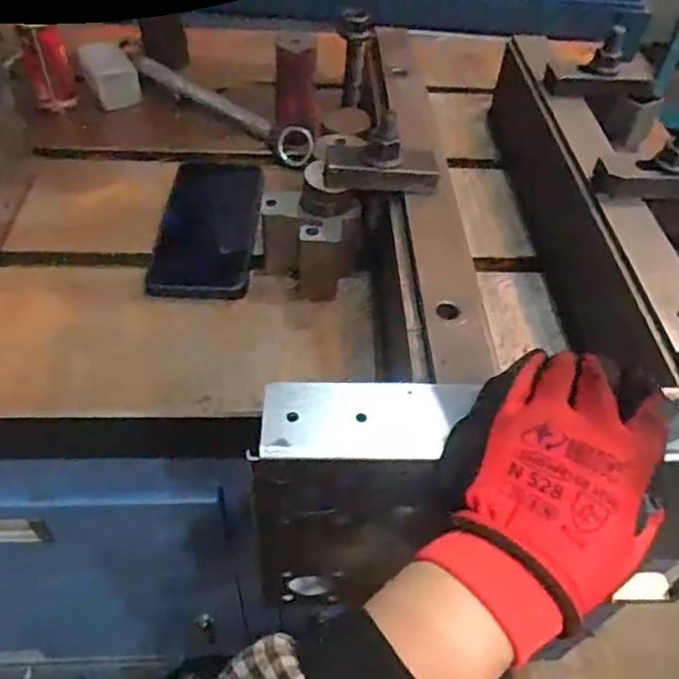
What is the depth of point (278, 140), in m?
0.626
